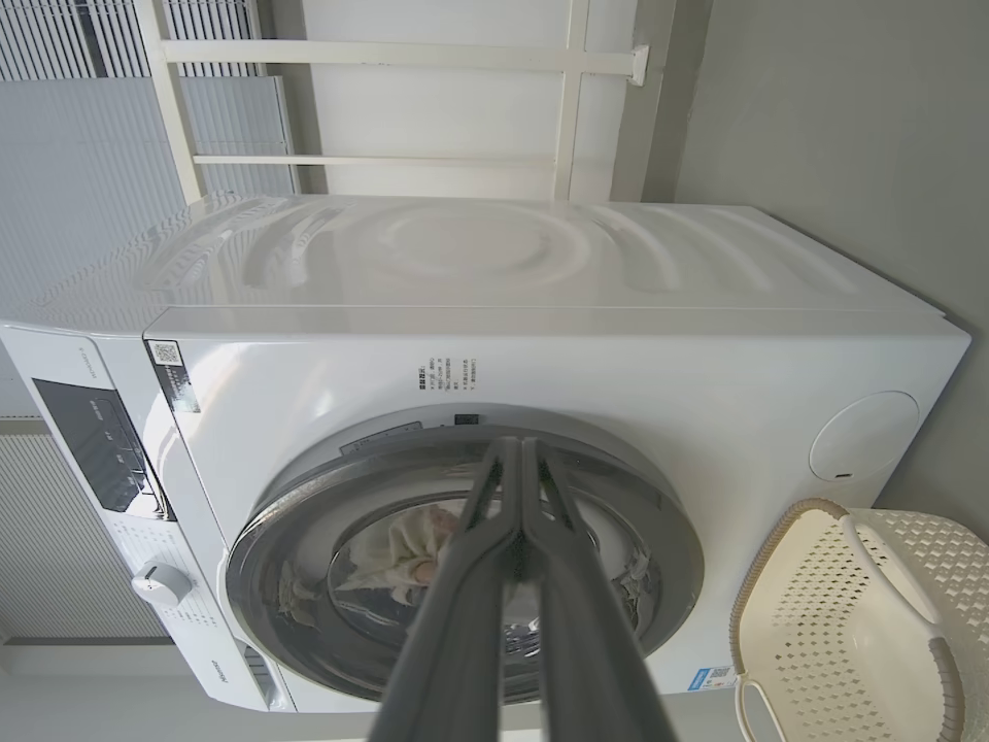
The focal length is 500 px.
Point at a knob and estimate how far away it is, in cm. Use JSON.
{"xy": [160, 583], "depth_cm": 49.0}
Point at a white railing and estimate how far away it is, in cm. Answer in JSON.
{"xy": [576, 63], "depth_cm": 98.4}
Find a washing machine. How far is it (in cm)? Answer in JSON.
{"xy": [283, 367], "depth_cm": 37.8}
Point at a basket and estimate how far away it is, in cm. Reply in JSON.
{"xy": [901, 645], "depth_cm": 51.7}
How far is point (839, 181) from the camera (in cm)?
57.8
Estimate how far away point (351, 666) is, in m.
0.54
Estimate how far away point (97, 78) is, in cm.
92.0
